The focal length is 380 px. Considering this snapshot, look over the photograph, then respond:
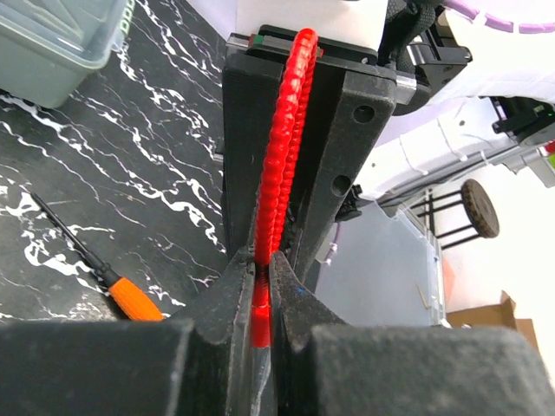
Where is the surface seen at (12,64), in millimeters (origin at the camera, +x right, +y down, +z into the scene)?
(-248, -134, 341)

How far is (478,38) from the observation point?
28.6cm

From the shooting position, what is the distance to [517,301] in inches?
91.71

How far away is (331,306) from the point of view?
63.8 cm

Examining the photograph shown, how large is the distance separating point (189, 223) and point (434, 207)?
280.1 cm

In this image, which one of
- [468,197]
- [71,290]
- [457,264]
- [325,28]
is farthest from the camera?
[457,264]

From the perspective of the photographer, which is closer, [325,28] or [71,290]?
[325,28]

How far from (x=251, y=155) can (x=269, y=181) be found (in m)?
0.049

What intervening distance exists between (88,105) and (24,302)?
244 millimetres

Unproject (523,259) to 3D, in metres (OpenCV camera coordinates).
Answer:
(1.579, 0.332, 2.428)

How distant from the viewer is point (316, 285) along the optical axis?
2.072 feet

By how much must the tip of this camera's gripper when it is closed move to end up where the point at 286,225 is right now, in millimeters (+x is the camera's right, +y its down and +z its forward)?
(11, -11, 28)

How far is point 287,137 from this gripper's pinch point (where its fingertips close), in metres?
0.058

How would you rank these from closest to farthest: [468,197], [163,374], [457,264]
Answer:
[163,374] → [468,197] → [457,264]

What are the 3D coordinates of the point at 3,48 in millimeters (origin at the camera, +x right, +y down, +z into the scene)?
(-244, -142, 323)

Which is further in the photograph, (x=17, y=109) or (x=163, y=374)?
(x=17, y=109)

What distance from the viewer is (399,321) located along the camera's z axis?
30.76 inches

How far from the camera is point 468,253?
268.4 centimetres

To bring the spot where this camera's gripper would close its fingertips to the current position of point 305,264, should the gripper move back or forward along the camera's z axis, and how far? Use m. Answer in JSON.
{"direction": "forward", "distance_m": 0.024}

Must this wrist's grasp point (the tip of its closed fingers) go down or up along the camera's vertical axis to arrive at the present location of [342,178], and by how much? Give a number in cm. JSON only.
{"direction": "up", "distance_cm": 3.2}

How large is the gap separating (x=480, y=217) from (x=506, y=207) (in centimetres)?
96.6

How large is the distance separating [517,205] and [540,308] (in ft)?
2.403

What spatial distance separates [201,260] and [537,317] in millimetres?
2438

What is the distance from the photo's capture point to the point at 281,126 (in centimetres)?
10.7

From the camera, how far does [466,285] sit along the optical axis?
257.7 cm

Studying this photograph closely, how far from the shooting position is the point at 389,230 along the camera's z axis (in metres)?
0.903

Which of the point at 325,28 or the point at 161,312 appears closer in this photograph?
the point at 325,28
